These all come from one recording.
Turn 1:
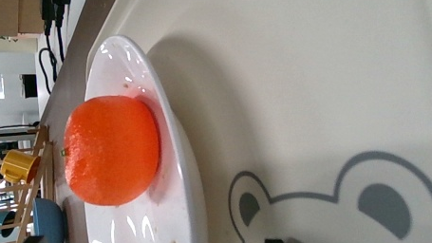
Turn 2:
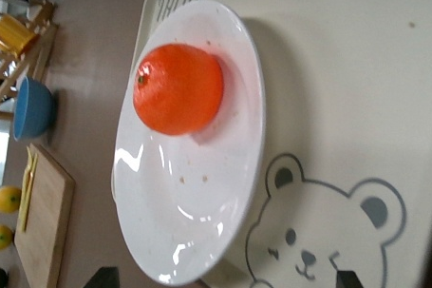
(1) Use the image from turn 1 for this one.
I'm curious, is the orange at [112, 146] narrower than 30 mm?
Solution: No
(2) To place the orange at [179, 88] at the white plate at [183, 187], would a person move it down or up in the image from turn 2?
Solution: down
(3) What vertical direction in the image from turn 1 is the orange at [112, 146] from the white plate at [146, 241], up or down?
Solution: up
